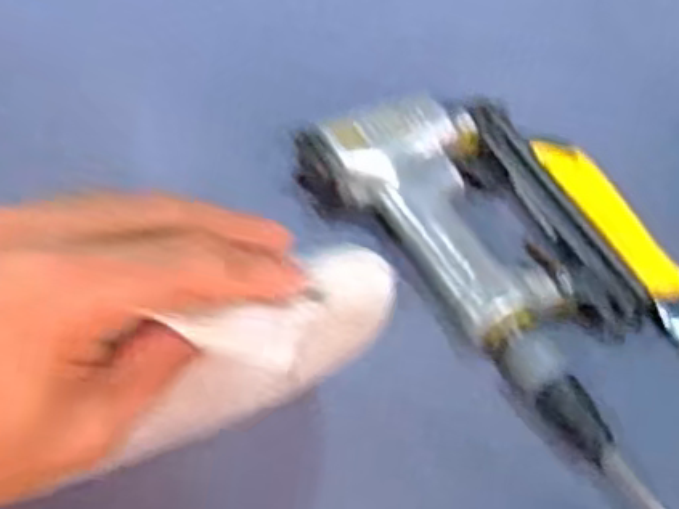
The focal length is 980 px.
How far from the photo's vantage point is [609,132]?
2.160 ft

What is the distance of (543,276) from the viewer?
0.534 metres

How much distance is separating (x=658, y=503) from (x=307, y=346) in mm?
225

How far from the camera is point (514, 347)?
50.9cm

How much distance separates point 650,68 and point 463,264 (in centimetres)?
25.4

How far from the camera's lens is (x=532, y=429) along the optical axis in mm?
497

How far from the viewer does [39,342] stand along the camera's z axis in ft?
0.900

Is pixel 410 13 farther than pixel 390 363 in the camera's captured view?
Yes

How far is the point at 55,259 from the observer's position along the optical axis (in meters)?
0.274

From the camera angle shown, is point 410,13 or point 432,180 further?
point 410,13

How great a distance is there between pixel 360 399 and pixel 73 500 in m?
0.139

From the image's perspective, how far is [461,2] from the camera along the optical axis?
0.759 meters

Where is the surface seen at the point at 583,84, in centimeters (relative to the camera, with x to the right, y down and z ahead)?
(17.5, -12.3, 69.2)

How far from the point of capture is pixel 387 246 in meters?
0.578

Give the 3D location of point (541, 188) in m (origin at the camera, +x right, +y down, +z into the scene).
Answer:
(0.123, -0.040, 0.590)

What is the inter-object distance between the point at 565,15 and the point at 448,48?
0.305 ft

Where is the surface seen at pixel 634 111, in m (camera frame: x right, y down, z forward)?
(0.205, -0.101, 0.664)

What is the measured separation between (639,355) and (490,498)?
122 millimetres

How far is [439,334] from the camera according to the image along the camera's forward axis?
553 mm

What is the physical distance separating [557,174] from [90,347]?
0.371 meters
